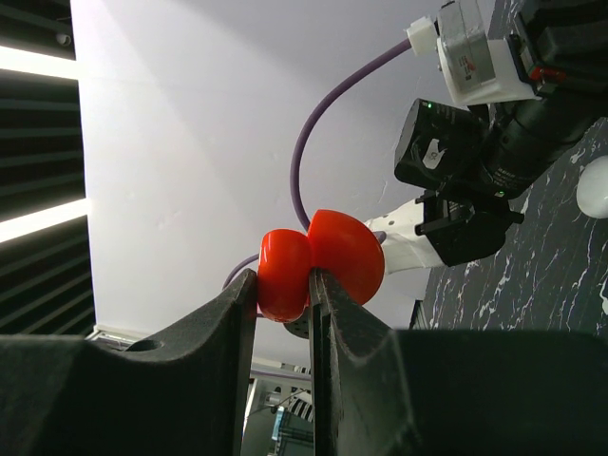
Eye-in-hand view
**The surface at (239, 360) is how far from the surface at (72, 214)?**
279.4 cm or so.

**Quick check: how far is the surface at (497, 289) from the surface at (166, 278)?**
About 86.5 cm, straight-line.

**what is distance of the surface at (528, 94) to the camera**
Estimated at 23.6 cm.

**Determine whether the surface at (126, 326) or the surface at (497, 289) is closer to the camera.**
The closer one is the surface at (497, 289).

